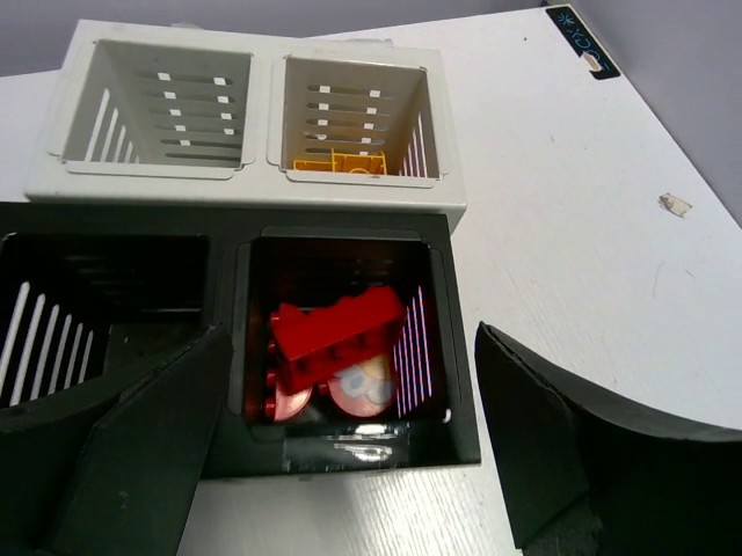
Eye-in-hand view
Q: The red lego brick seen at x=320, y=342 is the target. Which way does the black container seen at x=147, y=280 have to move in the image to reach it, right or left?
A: right
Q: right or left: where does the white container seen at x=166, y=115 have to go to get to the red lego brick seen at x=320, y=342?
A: right
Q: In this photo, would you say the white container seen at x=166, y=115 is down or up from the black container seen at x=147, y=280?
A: up
